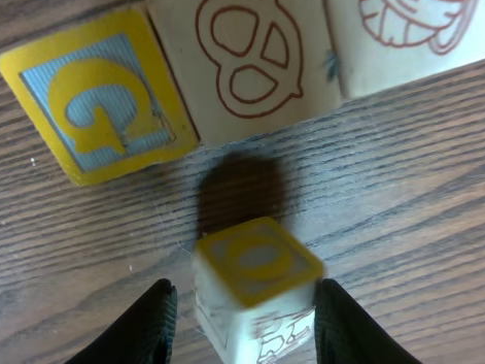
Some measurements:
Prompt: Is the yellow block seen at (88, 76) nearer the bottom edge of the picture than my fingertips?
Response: No.

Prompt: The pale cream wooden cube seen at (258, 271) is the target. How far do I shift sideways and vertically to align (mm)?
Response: Right by 6 mm and up by 8 mm.

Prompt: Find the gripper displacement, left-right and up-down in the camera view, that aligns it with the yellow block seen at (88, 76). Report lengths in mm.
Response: Left by 28 mm and up by 62 mm.

